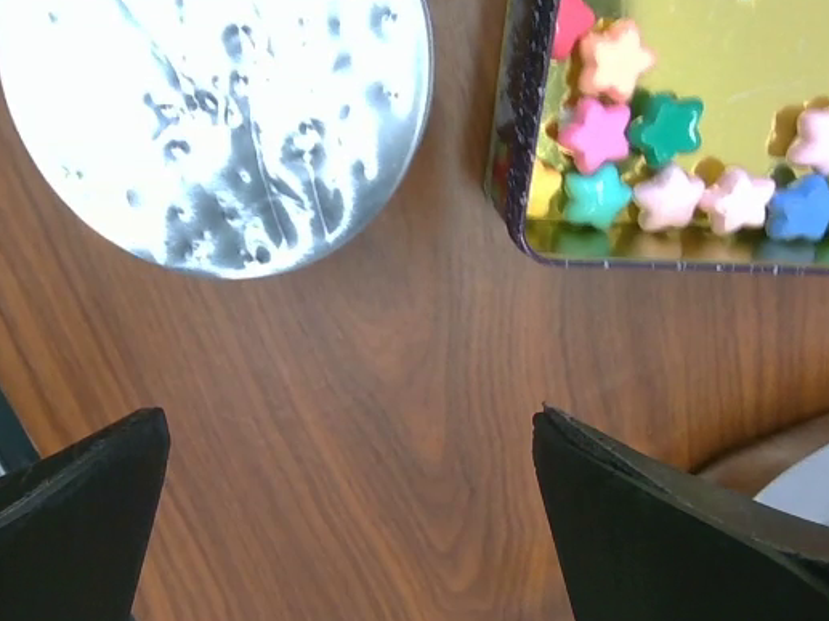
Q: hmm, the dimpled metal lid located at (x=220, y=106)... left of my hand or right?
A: Left
